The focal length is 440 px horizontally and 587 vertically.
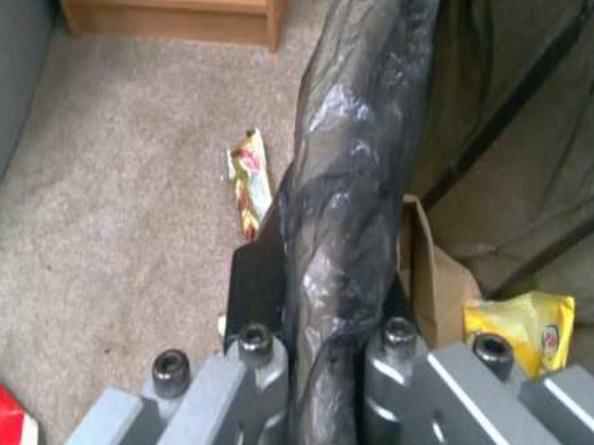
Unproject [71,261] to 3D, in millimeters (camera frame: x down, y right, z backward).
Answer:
(42, -320, -604)

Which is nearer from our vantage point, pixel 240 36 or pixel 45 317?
pixel 45 317

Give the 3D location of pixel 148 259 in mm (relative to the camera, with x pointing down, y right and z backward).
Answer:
(40, -208, -603)

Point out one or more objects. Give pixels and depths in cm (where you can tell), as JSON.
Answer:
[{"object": "small colourful wrapper", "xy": [249, 182], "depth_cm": 59.8}, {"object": "yellow snack wrapper", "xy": [520, 322]}, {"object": "brown paper bag", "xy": [436, 276]}]

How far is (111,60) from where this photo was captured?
792 mm

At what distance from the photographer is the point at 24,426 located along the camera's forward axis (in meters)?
0.496

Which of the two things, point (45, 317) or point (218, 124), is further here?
point (218, 124)

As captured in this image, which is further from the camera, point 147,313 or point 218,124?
point 218,124

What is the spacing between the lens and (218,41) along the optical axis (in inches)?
31.80

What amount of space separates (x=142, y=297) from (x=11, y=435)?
0.626 ft

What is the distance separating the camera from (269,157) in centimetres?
66.7

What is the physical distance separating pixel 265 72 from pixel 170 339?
1.272 feet

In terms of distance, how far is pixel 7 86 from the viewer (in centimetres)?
66.8

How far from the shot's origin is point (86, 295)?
1.907 feet

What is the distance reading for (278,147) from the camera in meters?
0.678

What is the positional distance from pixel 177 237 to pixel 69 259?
0.158 meters

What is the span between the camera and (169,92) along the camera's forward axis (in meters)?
0.752

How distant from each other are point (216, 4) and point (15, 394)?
543 mm
